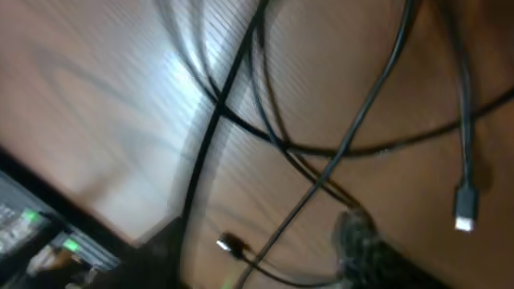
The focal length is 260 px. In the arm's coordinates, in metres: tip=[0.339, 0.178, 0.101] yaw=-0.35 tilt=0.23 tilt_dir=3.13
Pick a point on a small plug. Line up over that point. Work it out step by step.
Small plug: at (467, 196)
Going straight down, the gripper lands at: (288, 119)
Offset right in the image ≈ 0.128 m
Offset up in the image ≈ -0.043 m
Image right, in the arm's axes = (cos(yaw), sin(yaw)) = (cos(-0.35), sin(-0.35)) = (0.939, -0.343)
Image up, in the arm's axes = (-sin(yaw), cos(yaw)) = (0.343, 0.939)
Move = offset right × image right + offset up × image up = 0.128 × (0.939, -0.343) + (-0.043) × (0.343, 0.939) = (0.105, -0.084) m
Target = tip + move = (0.339, 0.178) + (0.105, -0.084) = (0.444, 0.094) m
Length of the move = √(0.105² + (-0.084)²) = 0.134 m
Lined up to begin with (within 0.02 m)? 0.134 ≥ 0.02, so no
